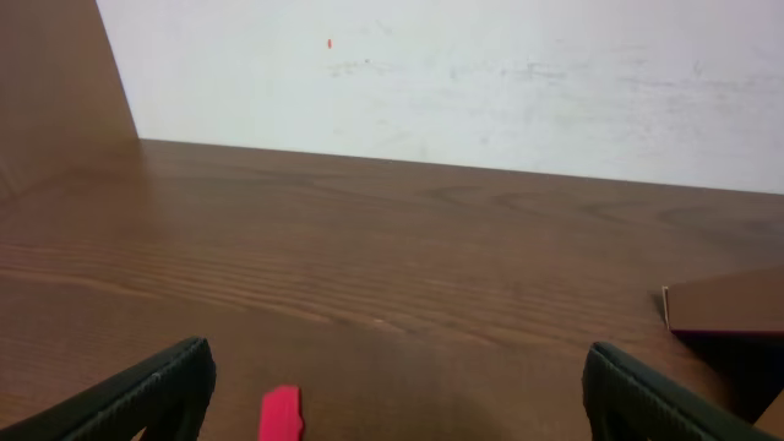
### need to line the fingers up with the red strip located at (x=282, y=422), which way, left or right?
left

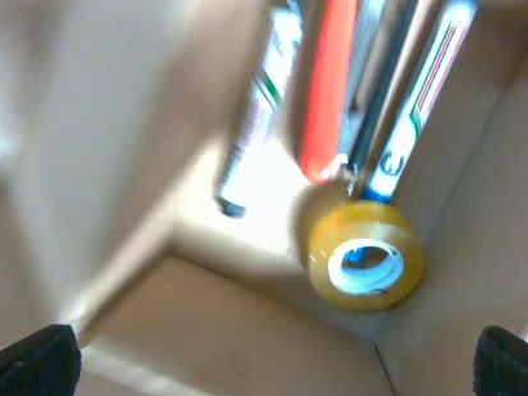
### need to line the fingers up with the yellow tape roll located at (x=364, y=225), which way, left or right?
right

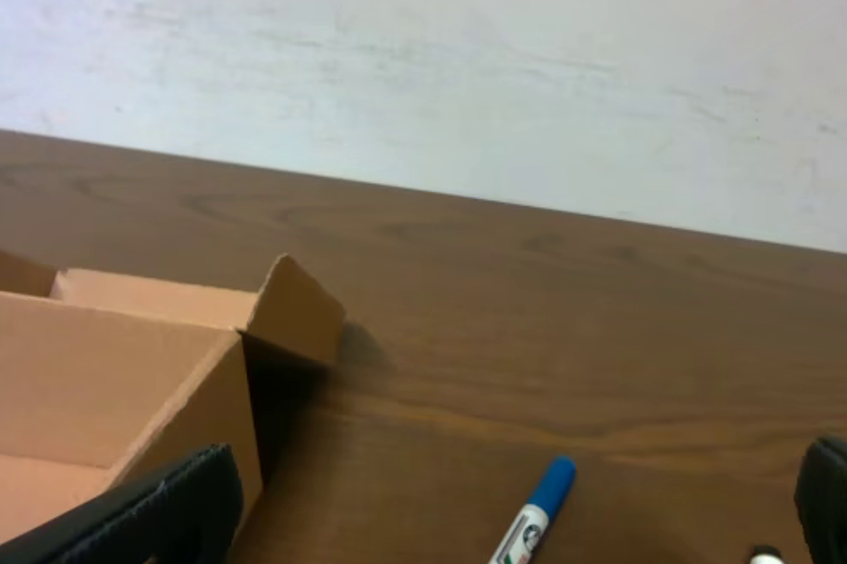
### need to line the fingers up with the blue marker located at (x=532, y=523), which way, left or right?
right

